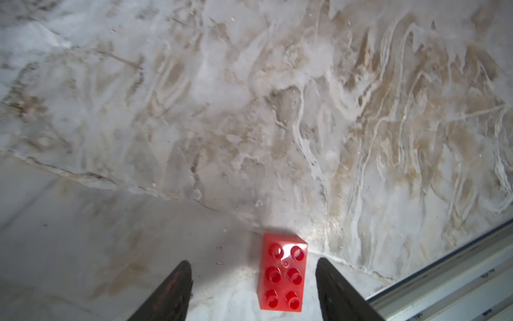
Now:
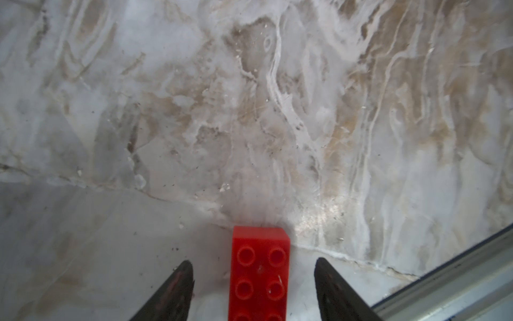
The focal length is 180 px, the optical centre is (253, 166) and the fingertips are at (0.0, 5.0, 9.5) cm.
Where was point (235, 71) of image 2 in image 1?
[271, 121]
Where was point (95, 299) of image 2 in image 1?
[155, 282]
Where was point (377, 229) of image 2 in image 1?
[366, 242]
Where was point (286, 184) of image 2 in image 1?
[303, 204]
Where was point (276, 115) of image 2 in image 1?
[298, 153]
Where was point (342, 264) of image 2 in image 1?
[341, 267]
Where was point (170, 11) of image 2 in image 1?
[229, 76]
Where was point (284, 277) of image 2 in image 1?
[302, 271]
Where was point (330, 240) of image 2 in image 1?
[332, 248]
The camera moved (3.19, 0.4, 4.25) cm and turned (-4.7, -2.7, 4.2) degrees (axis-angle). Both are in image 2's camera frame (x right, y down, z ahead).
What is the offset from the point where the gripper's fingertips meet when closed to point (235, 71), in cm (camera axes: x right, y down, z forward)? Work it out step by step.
Match in image 1: (271, 121)
Lens distortion: small
Corrected for the turn = (271, 121) rotated by (4.7, 2.7, -4.2) degrees = (276, 103)
Shift in x = 276 - 235 = 41 px
Pixels from centre = 276 - 253 = 23 px
Depth = (focal length * move right - pixels from centre * move ahead) / shift = (180 * 3.19 - 23 * 4.25) / 41 = (574.2 - 97.75) / 41 = 476.45 / 41 = 11.6 cm
Right of the camera ≈ -1.2 cm
Down from the camera ≈ -5.7 cm
From the fingertips = (right, down, depth) - fingertips = (-1.2, -5.7, 11.6) - (0.0, 5.0, 9.5) = (-1.2, -10.7, 2.1) cm
Between the fingers? no
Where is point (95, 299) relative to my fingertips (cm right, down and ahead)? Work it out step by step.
Match in image 1: (155, 282)
Lens distortion: small
Corrected for the turn = (155, 282) rotated by (4.7, 2.7, -4.2) degrees = (178, 266)
Shift in x = 178 - 95 = 83 px
Pixels from centre = 178 - 253 = -75 px
Depth = (focal length * move right - pixels from centre * move ahead) / shift = (180 * 3.19 - (-75) * 4.25) / 83 = (574.2 - (-318.75)) / 83 = 892.95 / 83 = 10.8 cm
Right of the camera ≈ -9.5 cm
Down from the camera ≈ 7.5 cm
From the fingertips = (right, down, depth) - fingertips = (-9.5, 7.5, 10.8) - (0.0, 5.0, 9.5) = (-9.5, 2.5, 1.3) cm
Between the fingers? no
